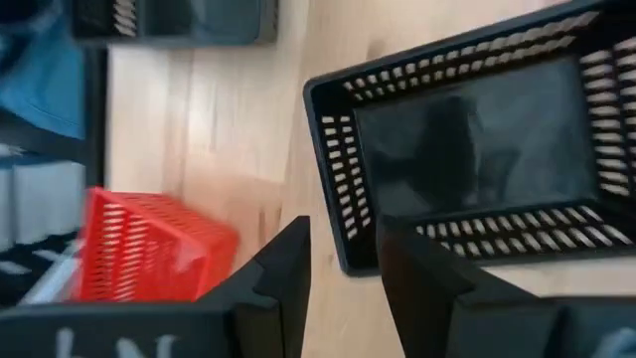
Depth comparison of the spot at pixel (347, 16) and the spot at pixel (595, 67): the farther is the spot at pixel (347, 16).
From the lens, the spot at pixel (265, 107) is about 24 cm away.
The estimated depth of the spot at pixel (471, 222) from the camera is 20 cm.
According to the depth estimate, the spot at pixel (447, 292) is 6 cm from the camera.
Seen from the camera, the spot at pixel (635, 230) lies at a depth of 15 cm.
